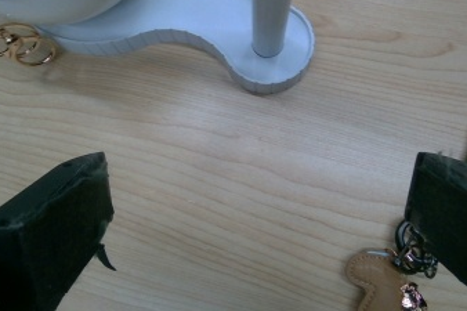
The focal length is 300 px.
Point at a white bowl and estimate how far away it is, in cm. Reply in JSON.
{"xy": [65, 3], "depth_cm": 15.4}
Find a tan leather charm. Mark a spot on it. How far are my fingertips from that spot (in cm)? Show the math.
Where the fingertips would meet: at (256, 162), depth ≈ 11.2 cm
Tan leather charm: at (372, 272), depth ≈ 16.6 cm
Forward = object depth - fingertip depth = 16.6 - 11.2 = 5.4 cm
Right of the fingertips ≈ 6.9 cm
Down from the fingertips ≈ 6.5 cm
Total distance = √(forward² + right² + down²) = √(5.4² + 6.9² + 6.5²) = 10.9 cm
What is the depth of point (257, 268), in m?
0.179
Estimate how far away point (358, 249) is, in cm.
17.6
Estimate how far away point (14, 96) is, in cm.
21.2
